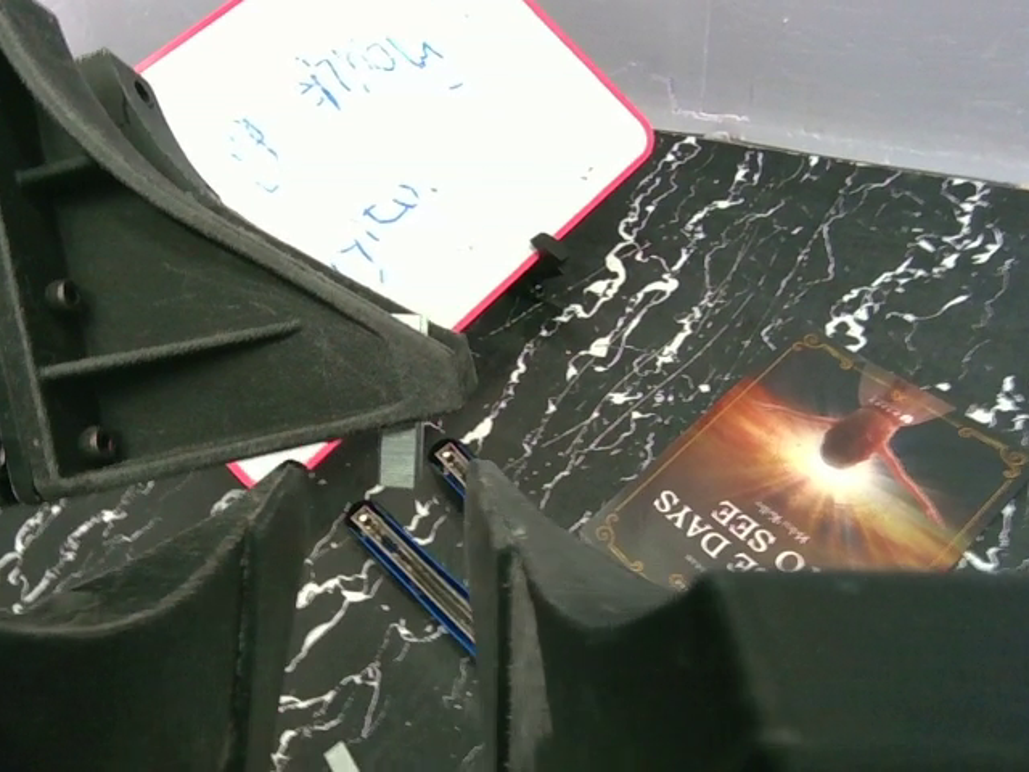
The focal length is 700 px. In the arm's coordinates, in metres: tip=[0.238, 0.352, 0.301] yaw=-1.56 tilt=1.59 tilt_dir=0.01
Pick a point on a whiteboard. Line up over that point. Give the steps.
Whiteboard: at (405, 129)
Going straight down, the gripper lands at: (382, 475)
Gap right in the image: about -0.041 m (measured parallel to the ground, though from here the point appears right of the landing spot)
Gap up in the image: about 0.406 m
Image right, in the arm's axes = (cos(yaw), sin(yaw)) = (cos(-1.56), sin(-1.56)) = (0.011, -1.000)
Image up, in the arm's axes = (-sin(yaw), cos(yaw)) = (1.000, 0.011)
Move = gap right * image right + gap up * image up = -0.041 * (0.011, -1.000) + 0.406 * (1.000, 0.011) = (0.406, 0.045) m
Goal = tip + move = (0.238, 0.352) + (0.406, 0.045) = (0.644, 0.397) m
Distance to move = sqrt(0.406^2 + 0.045^2) = 0.408 m
Lined up before moving (within 0.02 m)? 0.408 >= 0.02, so no
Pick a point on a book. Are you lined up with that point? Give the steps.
Book: at (832, 473)
Going straight down, the gripper lands at: (382, 475)
Gap right in the image: about 0.172 m
Gap up in the image: about 0.137 m
Image right, in the arm's axes = (cos(yaw), sin(yaw)) = (cos(-1.56), sin(-1.56)) = (0.011, -1.000)
Image up, in the arm's axes = (-sin(yaw), cos(yaw)) = (1.000, 0.011)
Move = gap right * image right + gap up * image up = 0.172 * (0.011, -1.000) + 0.137 * (1.000, 0.011) = (0.139, -0.170) m
Goal = tip + move = (0.238, 0.352) + (0.139, -0.170) = (0.377, 0.182) m
Distance to move = sqrt(0.139^2 + (-0.170)^2) = 0.220 m
Lined up (within 0.02 m)? 0.220 >= 0.02, so no
